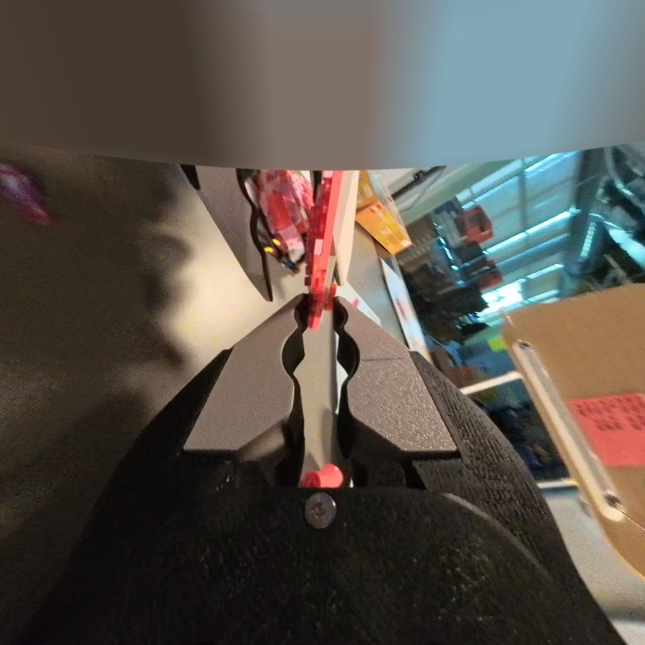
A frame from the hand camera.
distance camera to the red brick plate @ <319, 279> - 12.1 centimeters
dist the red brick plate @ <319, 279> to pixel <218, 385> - 6.3 centimeters
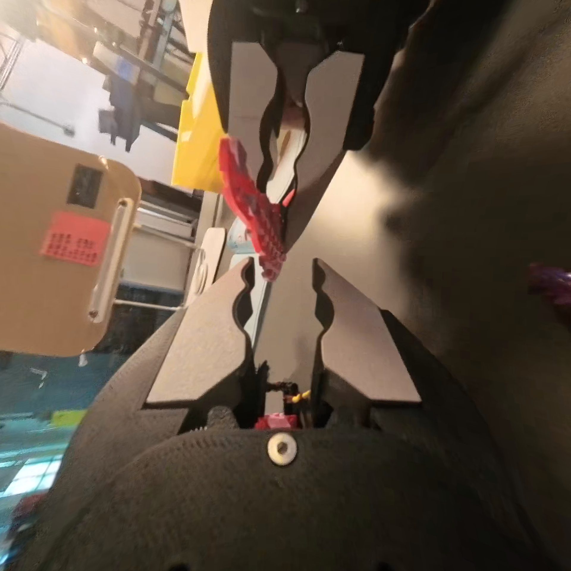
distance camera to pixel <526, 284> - 9.8 centimeters
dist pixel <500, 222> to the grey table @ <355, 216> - 9.1 centimeters
